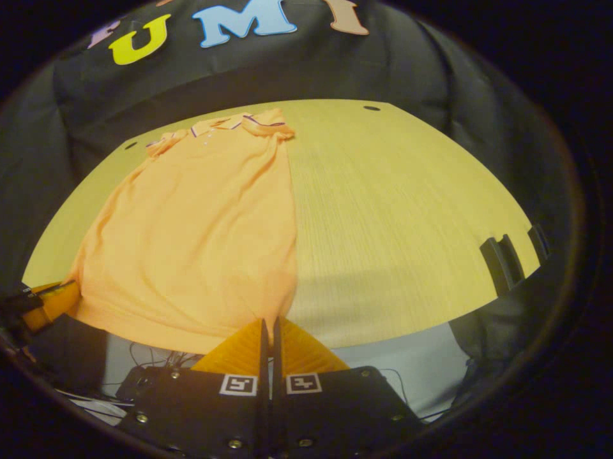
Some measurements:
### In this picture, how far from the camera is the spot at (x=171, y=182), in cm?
26 cm.

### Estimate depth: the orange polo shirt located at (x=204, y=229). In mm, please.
198 mm.

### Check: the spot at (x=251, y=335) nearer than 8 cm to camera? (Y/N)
N.

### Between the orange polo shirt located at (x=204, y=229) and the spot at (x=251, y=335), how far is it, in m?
0.14 m.

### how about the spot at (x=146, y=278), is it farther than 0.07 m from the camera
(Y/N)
Y.

